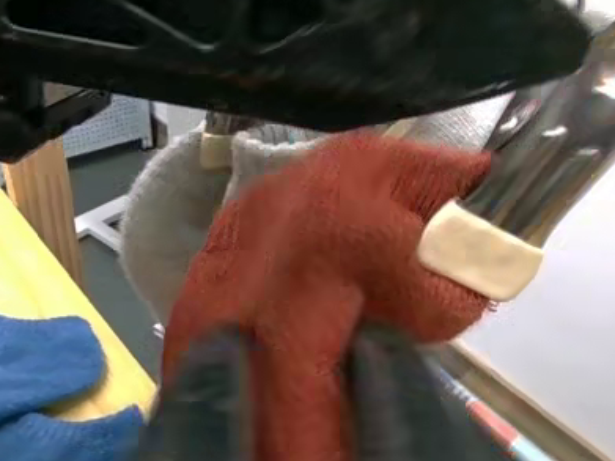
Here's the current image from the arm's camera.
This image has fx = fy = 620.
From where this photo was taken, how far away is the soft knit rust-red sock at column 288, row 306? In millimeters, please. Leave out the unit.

90

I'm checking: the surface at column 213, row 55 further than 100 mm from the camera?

no

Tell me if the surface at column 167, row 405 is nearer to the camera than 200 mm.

yes

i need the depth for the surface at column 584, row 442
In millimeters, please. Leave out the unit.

995

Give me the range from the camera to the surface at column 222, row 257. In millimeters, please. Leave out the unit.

120

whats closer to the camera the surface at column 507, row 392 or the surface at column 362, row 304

surface at column 362, row 304

